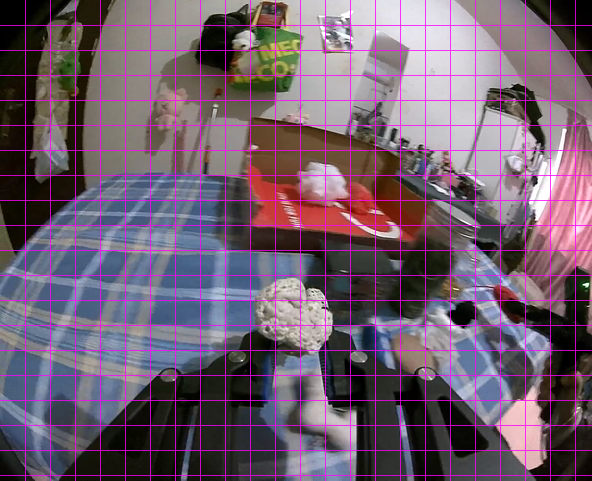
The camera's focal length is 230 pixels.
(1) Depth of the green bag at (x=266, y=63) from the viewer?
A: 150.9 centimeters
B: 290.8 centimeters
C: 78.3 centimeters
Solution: C: 78.3 centimeters
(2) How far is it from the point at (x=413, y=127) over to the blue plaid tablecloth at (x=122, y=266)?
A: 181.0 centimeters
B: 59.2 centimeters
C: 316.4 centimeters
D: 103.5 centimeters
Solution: A: 181.0 centimeters
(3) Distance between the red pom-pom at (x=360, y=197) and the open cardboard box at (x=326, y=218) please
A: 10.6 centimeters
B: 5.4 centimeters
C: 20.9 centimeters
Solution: A: 10.6 centimeters
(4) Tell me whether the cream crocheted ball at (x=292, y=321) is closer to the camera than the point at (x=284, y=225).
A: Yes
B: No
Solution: A: Yes
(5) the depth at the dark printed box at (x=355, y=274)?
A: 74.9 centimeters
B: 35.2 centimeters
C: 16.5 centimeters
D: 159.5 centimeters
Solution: C: 16.5 centimeters
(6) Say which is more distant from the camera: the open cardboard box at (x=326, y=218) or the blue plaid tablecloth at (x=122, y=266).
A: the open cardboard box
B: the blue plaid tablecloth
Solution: A: the open cardboard box
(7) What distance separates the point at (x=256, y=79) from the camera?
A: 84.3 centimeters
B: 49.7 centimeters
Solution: A: 84.3 centimeters
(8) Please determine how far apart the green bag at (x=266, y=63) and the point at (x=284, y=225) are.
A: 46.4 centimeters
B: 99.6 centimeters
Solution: B: 99.6 centimeters
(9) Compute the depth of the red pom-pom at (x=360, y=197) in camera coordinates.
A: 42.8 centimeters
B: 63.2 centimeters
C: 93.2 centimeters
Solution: A: 42.8 centimeters
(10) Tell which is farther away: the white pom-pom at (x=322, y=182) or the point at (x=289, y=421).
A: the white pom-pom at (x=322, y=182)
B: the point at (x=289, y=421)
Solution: A: the white pom-pom at (x=322, y=182)
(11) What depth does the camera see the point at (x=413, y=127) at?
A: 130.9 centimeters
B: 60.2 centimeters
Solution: A: 130.9 centimeters
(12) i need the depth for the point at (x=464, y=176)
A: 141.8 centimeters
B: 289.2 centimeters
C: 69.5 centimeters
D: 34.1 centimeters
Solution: A: 141.8 centimeters
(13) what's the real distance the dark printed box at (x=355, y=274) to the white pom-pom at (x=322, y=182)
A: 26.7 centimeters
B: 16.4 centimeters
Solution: A: 26.7 centimeters
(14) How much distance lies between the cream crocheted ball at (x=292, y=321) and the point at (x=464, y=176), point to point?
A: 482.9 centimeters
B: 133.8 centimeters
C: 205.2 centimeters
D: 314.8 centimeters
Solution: C: 205.2 centimeters
